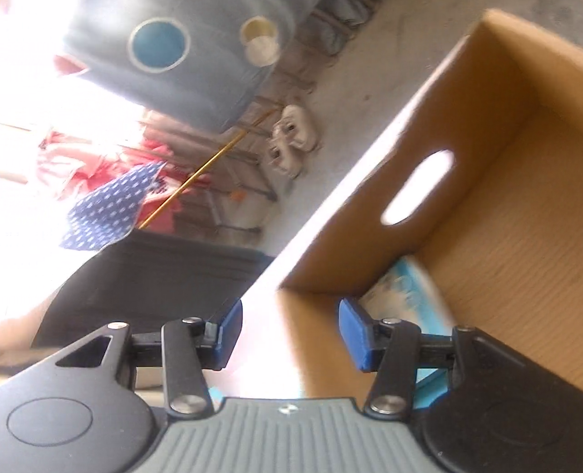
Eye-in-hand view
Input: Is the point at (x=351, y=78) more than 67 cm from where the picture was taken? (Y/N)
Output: Y
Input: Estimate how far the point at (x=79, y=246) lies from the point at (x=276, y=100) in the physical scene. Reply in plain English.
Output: ~101.1 cm
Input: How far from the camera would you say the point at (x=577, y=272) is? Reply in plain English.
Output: It's 17.2 cm away.
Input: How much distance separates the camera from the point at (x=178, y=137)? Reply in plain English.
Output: Approximately 140.8 cm.
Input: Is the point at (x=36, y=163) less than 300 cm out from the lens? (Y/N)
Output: Y
